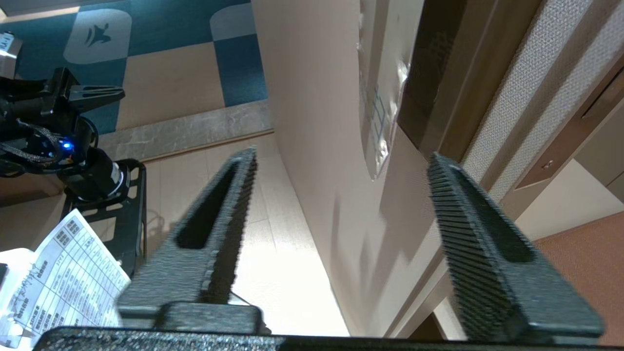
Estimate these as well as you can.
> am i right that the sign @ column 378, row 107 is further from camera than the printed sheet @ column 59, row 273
Nope.
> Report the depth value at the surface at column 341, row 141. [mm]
433mm.
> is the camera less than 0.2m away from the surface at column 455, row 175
Yep.
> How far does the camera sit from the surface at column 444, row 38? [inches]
6.8in.
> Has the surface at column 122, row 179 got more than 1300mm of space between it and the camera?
Nope.
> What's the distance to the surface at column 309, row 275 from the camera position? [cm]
101.2cm.
